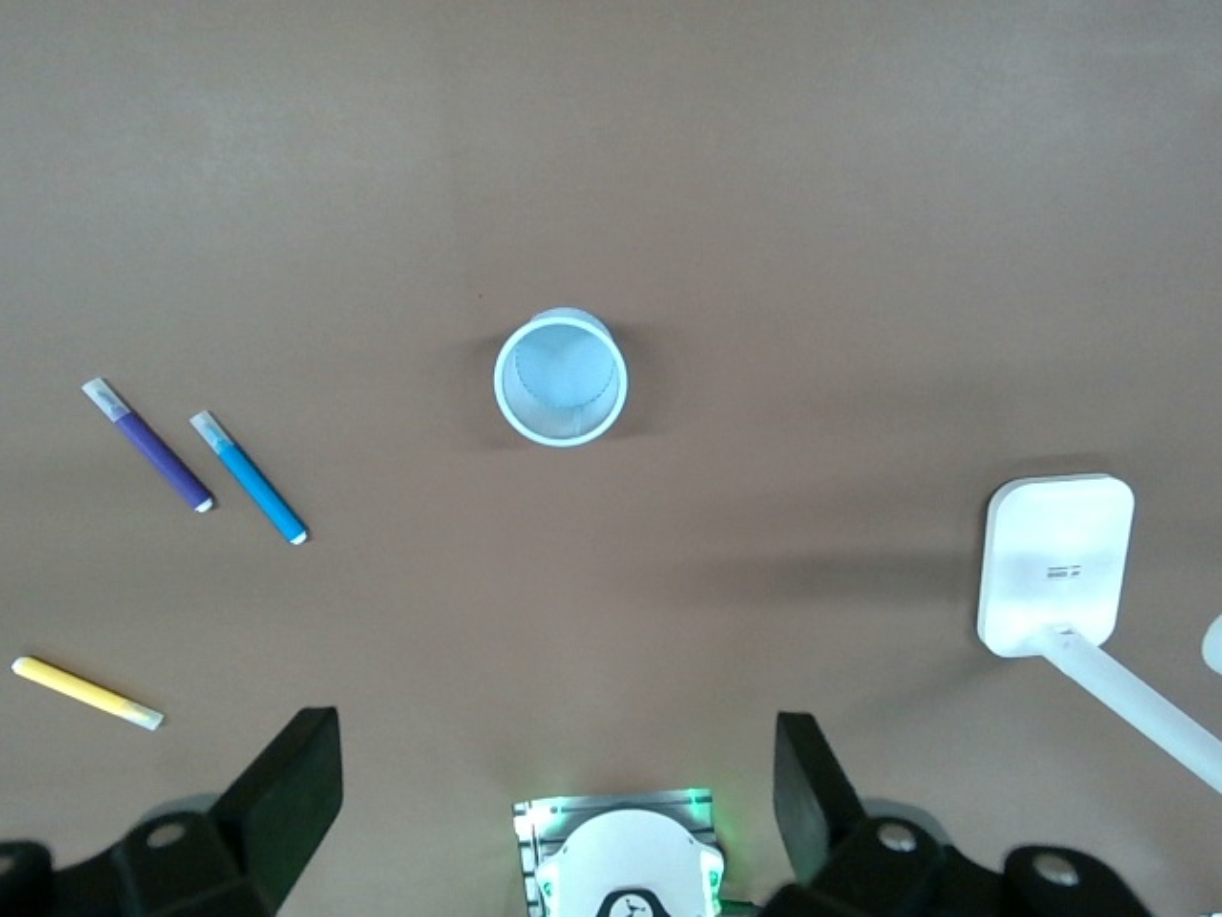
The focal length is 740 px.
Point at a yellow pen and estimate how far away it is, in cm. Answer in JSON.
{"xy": [27, 667], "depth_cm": 66.0}
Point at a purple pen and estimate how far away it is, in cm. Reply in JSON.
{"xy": [125, 419], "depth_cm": 59.5}
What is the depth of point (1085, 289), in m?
0.586
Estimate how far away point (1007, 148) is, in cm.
55.4
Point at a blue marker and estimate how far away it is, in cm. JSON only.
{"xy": [256, 486], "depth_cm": 61.4}
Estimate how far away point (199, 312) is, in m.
0.580
